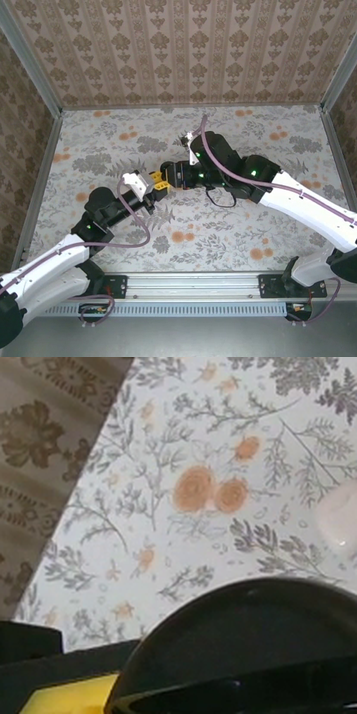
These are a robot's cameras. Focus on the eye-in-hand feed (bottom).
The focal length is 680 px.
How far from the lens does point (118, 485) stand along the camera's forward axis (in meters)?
0.613

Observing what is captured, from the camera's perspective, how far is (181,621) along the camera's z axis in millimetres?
96

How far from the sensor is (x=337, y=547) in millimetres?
428

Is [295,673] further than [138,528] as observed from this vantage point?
No

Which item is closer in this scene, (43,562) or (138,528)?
(138,528)

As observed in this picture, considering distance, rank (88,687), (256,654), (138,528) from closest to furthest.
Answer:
(256,654), (88,687), (138,528)

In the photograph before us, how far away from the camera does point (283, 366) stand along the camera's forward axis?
53.0 cm

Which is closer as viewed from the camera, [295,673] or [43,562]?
[295,673]

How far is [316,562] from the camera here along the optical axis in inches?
17.73

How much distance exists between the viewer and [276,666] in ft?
0.280

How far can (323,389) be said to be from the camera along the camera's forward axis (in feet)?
1.627

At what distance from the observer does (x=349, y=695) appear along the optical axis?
0.094 meters

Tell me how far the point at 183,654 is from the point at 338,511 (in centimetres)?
35.2

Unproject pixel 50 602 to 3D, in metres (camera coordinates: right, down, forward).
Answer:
(-0.112, 0.061, 0.622)

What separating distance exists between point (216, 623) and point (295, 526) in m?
0.387

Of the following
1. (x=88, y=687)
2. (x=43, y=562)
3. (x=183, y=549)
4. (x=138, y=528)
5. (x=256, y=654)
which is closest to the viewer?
(x=256, y=654)

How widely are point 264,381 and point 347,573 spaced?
184 mm

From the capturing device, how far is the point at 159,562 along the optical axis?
54.9 cm

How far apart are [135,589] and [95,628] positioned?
0.051m

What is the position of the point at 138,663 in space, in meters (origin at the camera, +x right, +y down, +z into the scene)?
(-0.006, 0.018, 0.098)

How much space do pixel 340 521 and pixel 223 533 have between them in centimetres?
11.2

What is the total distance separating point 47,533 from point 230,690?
2.161 feet

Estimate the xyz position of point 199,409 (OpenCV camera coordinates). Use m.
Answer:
(0.019, -0.104, 0.577)
